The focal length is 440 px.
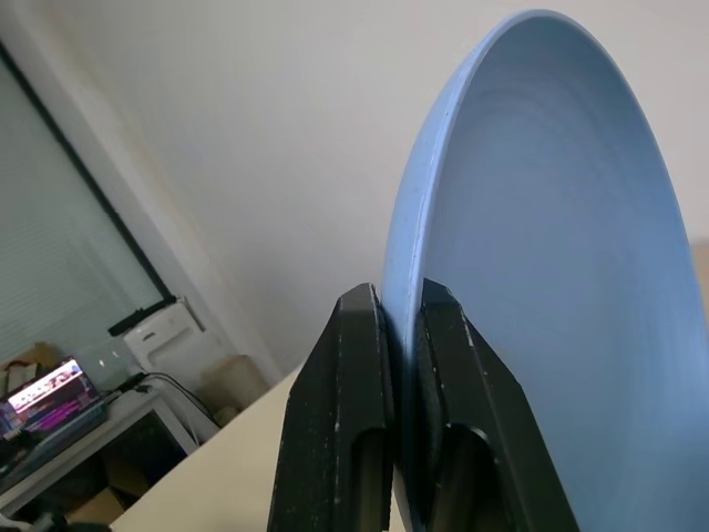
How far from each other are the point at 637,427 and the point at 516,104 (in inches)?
5.47

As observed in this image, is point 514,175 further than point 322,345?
Yes

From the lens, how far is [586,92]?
0.156m

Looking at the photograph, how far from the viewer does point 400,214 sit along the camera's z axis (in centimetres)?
8.5

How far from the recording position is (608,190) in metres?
0.180

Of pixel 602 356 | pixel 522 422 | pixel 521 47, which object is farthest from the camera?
pixel 602 356

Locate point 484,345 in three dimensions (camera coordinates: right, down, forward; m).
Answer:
(0.022, 0.012, 0.069)

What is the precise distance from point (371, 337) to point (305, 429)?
1.8cm

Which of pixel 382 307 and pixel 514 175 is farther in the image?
pixel 514 175

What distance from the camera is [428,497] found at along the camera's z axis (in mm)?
67

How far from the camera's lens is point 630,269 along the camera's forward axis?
0.632 feet

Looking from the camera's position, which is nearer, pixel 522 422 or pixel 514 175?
pixel 522 422

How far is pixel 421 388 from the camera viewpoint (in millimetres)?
69

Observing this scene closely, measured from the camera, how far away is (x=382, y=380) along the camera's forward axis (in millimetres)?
65

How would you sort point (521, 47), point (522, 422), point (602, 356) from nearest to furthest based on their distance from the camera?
point (522, 422), point (521, 47), point (602, 356)

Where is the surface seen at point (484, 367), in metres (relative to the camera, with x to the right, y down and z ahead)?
(0.021, 0.015, 0.067)

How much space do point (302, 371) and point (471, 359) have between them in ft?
0.086

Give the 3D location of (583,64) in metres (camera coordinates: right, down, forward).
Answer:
(0.080, -0.070, 0.147)

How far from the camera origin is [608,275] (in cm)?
18.7

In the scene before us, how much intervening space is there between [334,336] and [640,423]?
17.0cm

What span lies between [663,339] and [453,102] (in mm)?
172

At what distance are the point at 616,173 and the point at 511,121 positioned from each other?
0.232ft

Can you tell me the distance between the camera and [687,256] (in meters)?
0.194
